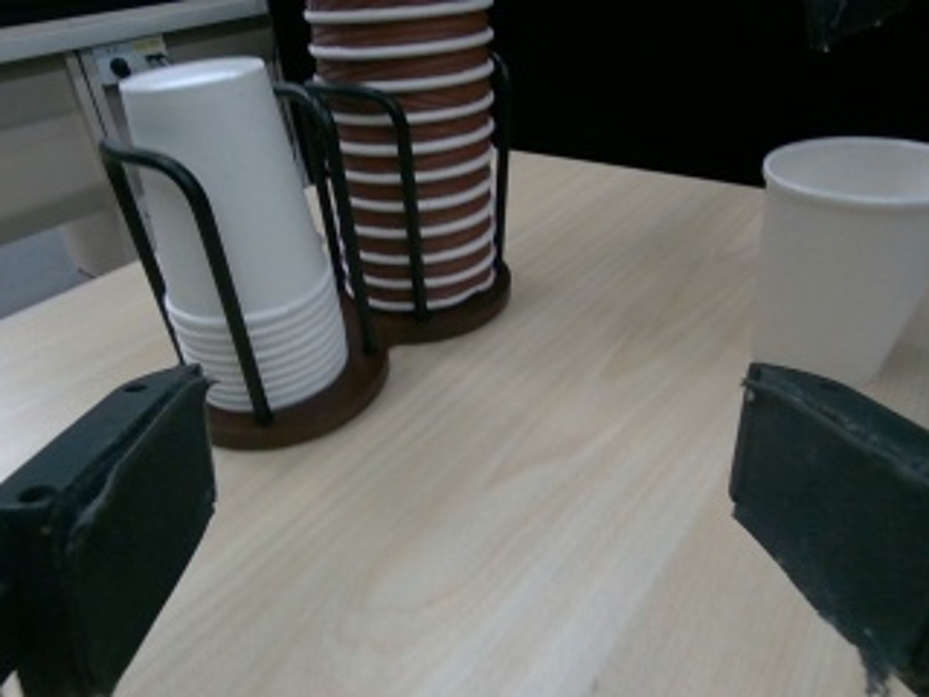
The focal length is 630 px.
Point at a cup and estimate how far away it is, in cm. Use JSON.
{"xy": [837, 312], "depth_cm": 25.5}
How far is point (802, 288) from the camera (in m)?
0.258
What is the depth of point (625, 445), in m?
0.259
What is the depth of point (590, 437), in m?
0.265
